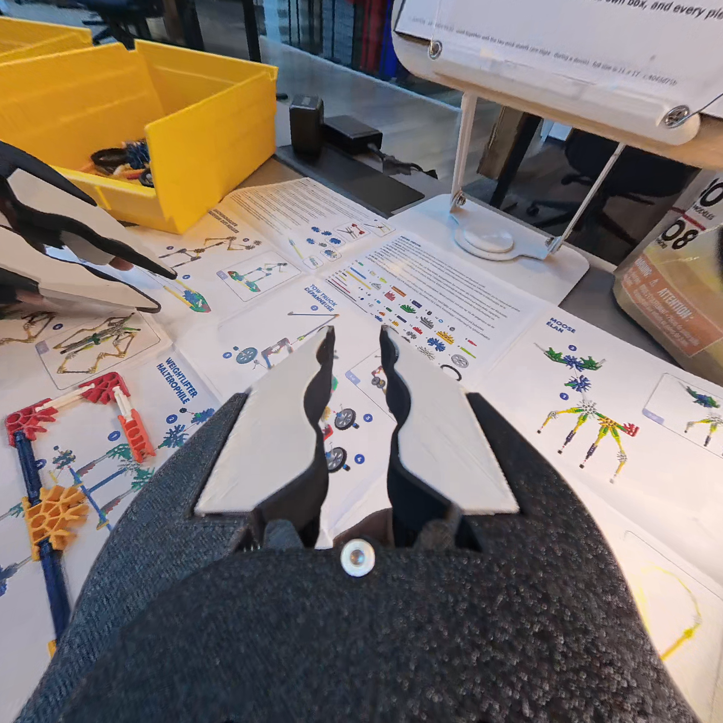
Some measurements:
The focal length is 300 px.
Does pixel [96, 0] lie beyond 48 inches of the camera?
yes
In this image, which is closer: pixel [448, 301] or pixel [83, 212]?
pixel [83, 212]
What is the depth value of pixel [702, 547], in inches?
approximately 7.1 inches
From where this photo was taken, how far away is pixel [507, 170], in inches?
approximately 67.4 inches
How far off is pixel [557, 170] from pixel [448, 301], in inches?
approximately 123.0 inches
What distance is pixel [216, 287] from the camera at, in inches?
approximately 11.4 inches
